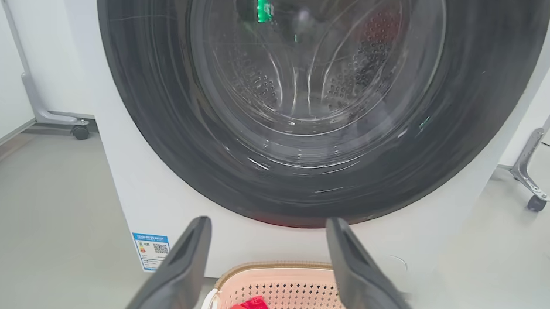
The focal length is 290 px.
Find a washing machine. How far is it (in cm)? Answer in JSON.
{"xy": [301, 96], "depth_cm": 39.9}
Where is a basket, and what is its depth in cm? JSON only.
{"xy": [296, 285], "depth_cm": 48.5}
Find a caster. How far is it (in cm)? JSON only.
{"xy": [535, 205], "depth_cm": 90.6}
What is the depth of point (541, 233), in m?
0.808
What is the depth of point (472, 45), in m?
0.294
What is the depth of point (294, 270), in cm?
47.0
